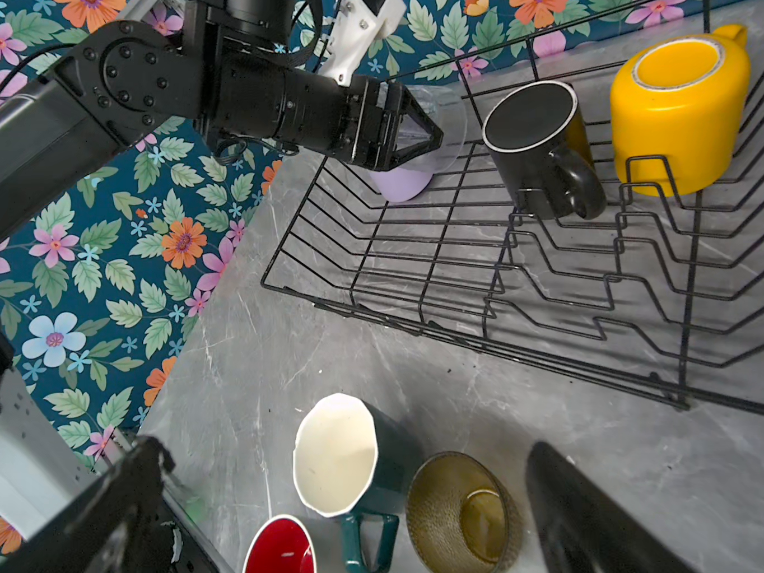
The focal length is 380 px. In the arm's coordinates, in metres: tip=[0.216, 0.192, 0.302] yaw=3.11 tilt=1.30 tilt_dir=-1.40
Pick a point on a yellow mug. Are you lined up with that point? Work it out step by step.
Yellow mug: pixel (680, 85)
Going straight down, the gripper lands at: (581, 565)
Gap right in the image: about 0.189 m
Gap up in the image: about 0.230 m
Image right, in the arm's axes = (cos(yaw), sin(yaw)) = (cos(3.11), sin(3.11)) = (-1.000, 0.032)
Image up, in the arm's axes = (-sin(yaw), cos(yaw)) = (-0.032, -1.000)
Move = gap right * image right + gap up * image up = 0.189 * (-1.000, 0.032) + 0.230 * (-0.032, -1.000) = (-0.196, -0.224) m
New position = tip + move = (0.216, 0.192) + (-0.196, -0.224) = (0.020, -0.032) m
Length of the move = sqrt((-0.196)^2 + (-0.224)^2) = 0.298 m
Lined up (within 0.02 m)? 0.298 >= 0.02, so no
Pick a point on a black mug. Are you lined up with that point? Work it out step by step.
Black mug: pixel (535, 125)
Going straight down, the gripper lands at: (581, 565)
Gap right in the image: about 0.102 m (as if seen from straight overhead; perspective puts the point's pixel left of the landing spot)
Gap up in the image: about 0.266 m
Image right, in the arm's axes = (cos(yaw), sin(yaw)) = (cos(3.11), sin(3.11)) = (-1.000, 0.032)
Image up, in the arm's axes = (-sin(yaw), cos(yaw)) = (-0.032, -1.000)
Move = gap right * image right + gap up * image up = 0.102 * (-1.000, 0.032) + 0.266 * (-0.032, -1.000) = (-0.111, -0.263) m
New position = tip + move = (0.216, 0.192) + (-0.111, -0.263) = (0.105, -0.071) m
Length of the move = sqrt((-0.111)^2 + (-0.263)^2) = 0.285 m
Lined up (within 0.02 m)? 0.285 >= 0.02, so no
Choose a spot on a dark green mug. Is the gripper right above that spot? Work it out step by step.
Dark green mug: pixel (355, 455)
Going straight down, the gripper lands at: (581, 565)
Gap right in the image: about -0.158 m
Gap up in the image: about 0.087 m
Image right, in the arm's axes = (cos(yaw), sin(yaw)) = (cos(3.11), sin(3.11)) = (-1.000, 0.032)
Image up, in the arm's axes = (-sin(yaw), cos(yaw)) = (-0.032, -1.000)
Move = gap right * image right + gap up * image up = -0.158 * (-1.000, 0.032) + 0.087 * (-0.032, -1.000) = (0.155, -0.092) m
New position = tip + move = (0.216, 0.192) + (0.155, -0.092) = (0.371, 0.100) m
Length of the move = sqrt(0.155^2 + (-0.092)^2) = 0.180 m
Lined up (within 0.02 m)? 0.180 >= 0.02, so no
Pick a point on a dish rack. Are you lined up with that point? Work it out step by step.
Dish rack: pixel (680, 301)
Going straight down, the gripper lands at: (581, 565)
Gap right in the image: about 0.139 m
Gap up in the image: about 0.149 m
Image right, in the arm's axes = (cos(yaw), sin(yaw)) = (cos(3.11), sin(3.11)) = (-1.000, 0.032)
Image up, in the arm's axes = (-sin(yaw), cos(yaw)) = (-0.032, -1.000)
Move = gap right * image right + gap up * image up = 0.139 * (-1.000, 0.032) + 0.149 * (-0.032, -1.000) = (-0.144, -0.145) m
New position = tip + move = (0.216, 0.192) + (-0.144, -0.145) = (0.072, 0.047) m
Length of the move = sqrt((-0.144)^2 + (-0.145)^2) = 0.204 m
Lined up (within 0.02 m)? 0.204 >= 0.02, so no
